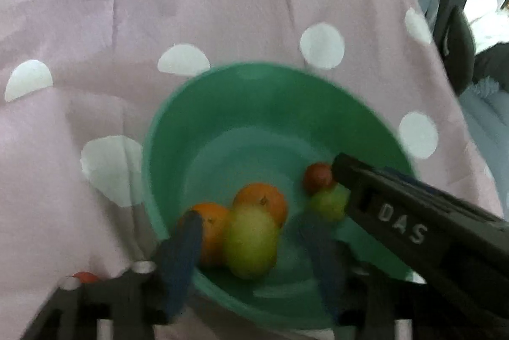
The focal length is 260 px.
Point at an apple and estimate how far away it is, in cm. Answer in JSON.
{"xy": [252, 232], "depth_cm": 14.8}
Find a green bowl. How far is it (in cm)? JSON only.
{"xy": [238, 125], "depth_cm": 24.5}
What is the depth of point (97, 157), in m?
0.18
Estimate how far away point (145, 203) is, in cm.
11.4
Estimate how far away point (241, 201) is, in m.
0.18
